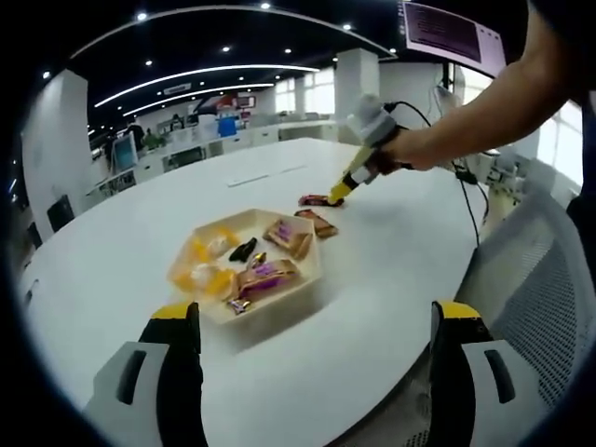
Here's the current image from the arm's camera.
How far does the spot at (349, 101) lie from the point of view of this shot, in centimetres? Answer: Approx. 382.3 centimetres.
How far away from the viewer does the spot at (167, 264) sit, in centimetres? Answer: Approx. 26.1 centimetres.
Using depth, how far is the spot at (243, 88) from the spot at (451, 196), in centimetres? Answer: Approx. 703.0 centimetres.
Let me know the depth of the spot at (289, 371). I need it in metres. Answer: Approx. 0.142 metres.
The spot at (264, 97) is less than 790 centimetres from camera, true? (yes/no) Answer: Yes.
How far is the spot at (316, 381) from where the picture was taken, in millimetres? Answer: Approx. 133 millimetres.
